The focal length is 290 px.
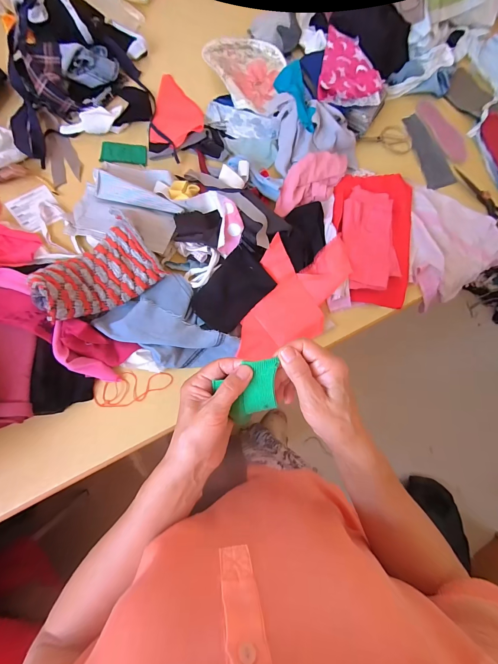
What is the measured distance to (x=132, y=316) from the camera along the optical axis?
56.4 cm

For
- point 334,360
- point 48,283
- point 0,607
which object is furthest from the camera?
point 0,607

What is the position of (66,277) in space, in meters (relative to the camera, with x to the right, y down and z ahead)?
(-0.321, -0.096, 0.511)

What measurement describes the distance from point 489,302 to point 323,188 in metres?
1.13

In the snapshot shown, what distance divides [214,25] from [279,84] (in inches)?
11.22

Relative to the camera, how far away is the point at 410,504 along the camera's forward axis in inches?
11.26

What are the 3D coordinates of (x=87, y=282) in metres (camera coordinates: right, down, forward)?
(-0.299, -0.092, 0.536)

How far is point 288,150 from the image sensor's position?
706 millimetres

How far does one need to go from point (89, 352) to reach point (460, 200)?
38.81 inches

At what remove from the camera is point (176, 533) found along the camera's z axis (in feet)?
0.85

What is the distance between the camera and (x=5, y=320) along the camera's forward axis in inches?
20.06

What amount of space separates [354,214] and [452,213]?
287mm

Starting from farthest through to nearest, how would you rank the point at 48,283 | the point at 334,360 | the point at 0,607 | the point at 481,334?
the point at 481,334
the point at 0,607
the point at 48,283
the point at 334,360

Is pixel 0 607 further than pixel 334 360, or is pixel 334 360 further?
pixel 0 607

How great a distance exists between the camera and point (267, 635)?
17.1cm

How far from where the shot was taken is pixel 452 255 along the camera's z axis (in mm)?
729

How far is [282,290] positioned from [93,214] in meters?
0.44

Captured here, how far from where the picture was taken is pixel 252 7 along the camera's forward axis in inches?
31.87

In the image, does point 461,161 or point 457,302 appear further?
point 457,302

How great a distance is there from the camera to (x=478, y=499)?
1.44m

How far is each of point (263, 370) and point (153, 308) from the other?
0.37 meters

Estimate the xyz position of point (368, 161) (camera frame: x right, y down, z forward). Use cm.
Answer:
(32.3, -45.8, 78.2)

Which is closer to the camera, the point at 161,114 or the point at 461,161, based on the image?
the point at 161,114
